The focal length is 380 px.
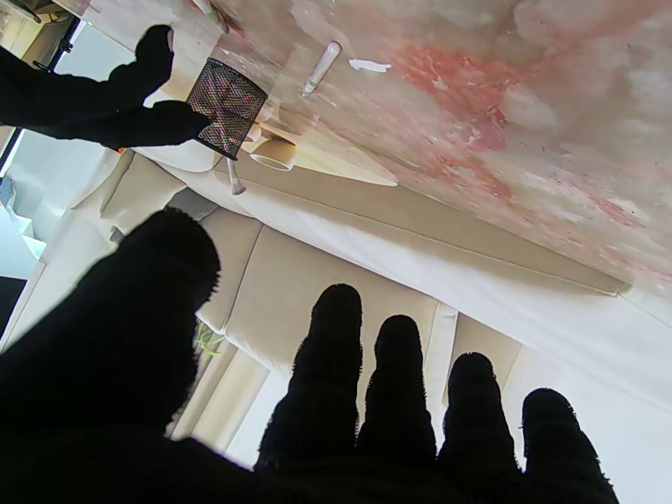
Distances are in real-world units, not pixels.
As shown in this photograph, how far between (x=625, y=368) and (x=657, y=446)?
86 mm

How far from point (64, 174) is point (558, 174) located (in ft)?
5.68

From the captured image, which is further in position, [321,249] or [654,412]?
[321,249]

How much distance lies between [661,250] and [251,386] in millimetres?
617

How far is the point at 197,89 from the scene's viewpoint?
50.1cm

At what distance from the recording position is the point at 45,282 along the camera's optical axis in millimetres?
903

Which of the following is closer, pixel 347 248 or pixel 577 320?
pixel 577 320

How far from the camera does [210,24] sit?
1.119 feet

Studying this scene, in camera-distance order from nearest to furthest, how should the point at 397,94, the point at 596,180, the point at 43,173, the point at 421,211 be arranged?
the point at 596,180 < the point at 397,94 < the point at 421,211 < the point at 43,173

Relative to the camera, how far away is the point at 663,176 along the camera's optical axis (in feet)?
0.58

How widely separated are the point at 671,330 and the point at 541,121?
1.258 ft

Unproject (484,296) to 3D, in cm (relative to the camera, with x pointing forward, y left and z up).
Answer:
(50.8, -20.5, -6.1)

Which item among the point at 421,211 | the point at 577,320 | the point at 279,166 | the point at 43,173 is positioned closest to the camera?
the point at 577,320

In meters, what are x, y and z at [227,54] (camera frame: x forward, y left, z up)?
(0.419, 0.112, 0.207)

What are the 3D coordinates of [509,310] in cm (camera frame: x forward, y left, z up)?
(48.8, -23.3, -7.8)

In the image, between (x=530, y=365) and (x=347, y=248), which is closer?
(x=530, y=365)

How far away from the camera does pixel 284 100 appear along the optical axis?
47.5 centimetres

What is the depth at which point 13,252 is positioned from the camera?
1.94m

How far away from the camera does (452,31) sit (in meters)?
0.17

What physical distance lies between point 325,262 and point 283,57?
0.38m

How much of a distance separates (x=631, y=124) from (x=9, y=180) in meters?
2.06

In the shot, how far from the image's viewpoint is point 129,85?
0.25m

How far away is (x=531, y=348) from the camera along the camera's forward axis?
46.7cm
